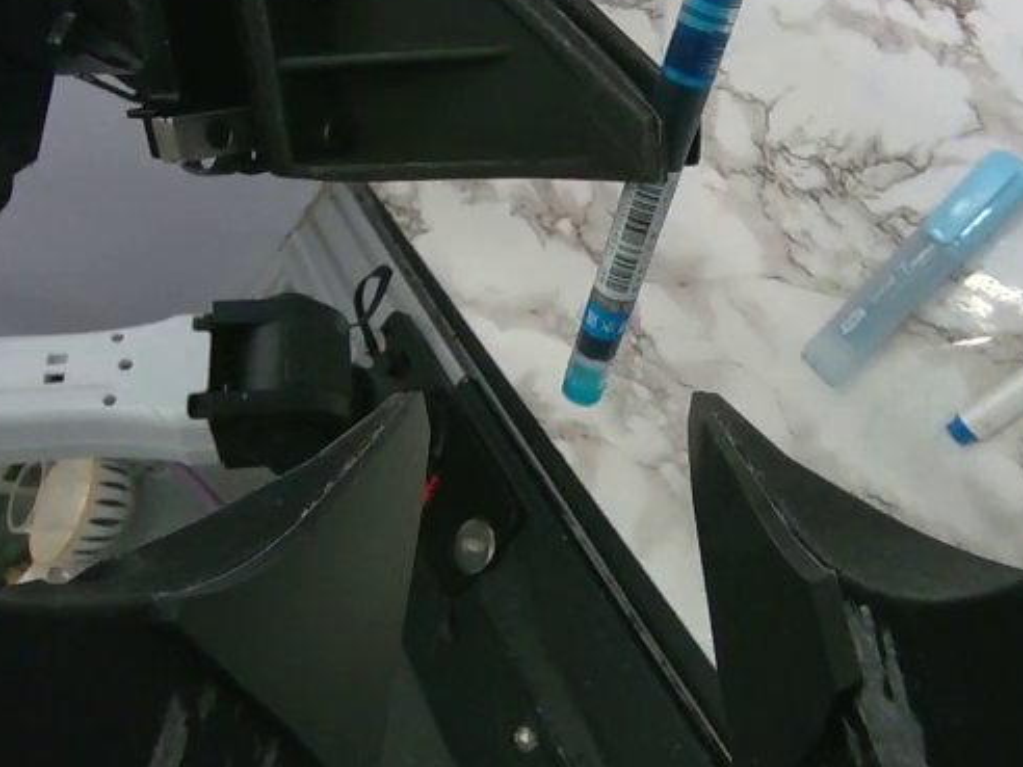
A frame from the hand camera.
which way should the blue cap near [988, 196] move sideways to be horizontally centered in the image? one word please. Left
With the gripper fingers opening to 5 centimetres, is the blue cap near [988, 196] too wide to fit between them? No
